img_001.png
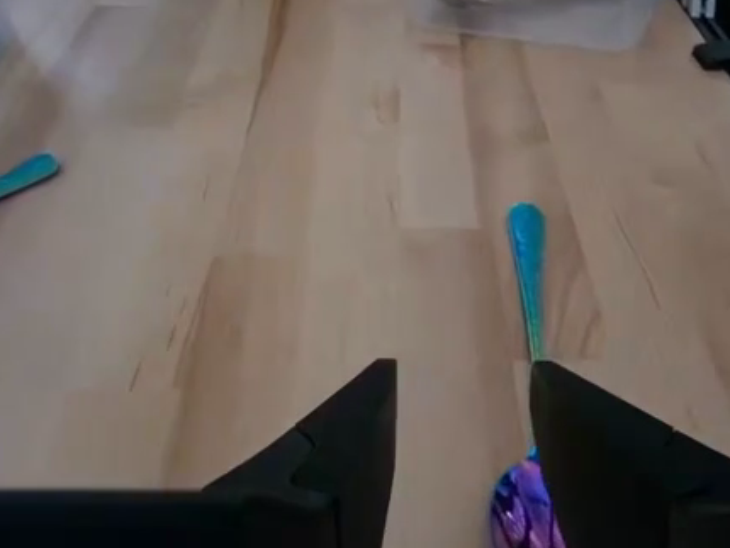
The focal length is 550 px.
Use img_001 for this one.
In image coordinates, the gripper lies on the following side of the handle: left.
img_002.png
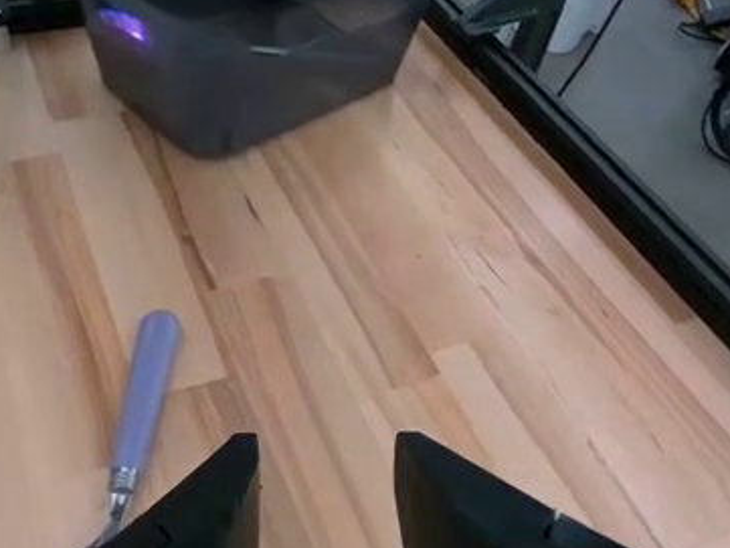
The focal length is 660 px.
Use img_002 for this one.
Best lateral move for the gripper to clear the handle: right.
